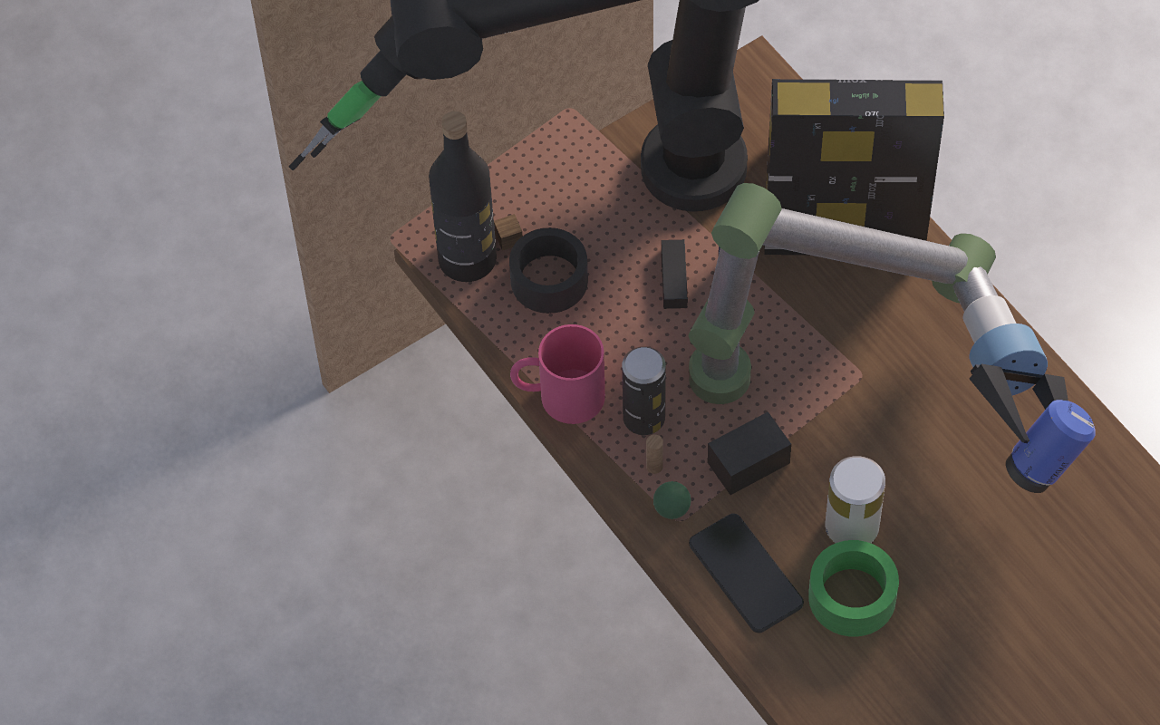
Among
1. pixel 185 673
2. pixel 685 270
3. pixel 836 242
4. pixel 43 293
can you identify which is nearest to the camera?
pixel 836 242

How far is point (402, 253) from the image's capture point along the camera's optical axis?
12.638 feet

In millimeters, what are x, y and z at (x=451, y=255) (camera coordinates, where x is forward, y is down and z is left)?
(3779, -137, 163)

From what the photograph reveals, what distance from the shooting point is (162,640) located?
4376mm

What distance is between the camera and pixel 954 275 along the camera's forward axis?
3.643 meters

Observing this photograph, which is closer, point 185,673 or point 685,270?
point 685,270

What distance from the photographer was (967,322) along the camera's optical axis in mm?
3621

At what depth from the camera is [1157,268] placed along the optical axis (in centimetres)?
467.4

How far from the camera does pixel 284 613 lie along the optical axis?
4.394 m

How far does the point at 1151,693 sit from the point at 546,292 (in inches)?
35.38

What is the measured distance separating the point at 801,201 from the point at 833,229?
0.824ft

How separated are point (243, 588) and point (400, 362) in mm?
448

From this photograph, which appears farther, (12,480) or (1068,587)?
(12,480)

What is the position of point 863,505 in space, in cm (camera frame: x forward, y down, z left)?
(351.5, 16.9, -33.5)

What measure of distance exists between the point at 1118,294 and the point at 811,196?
108.6 centimetres

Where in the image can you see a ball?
(671, 499)

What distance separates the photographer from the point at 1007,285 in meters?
4.663

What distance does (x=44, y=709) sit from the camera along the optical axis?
4.322 meters
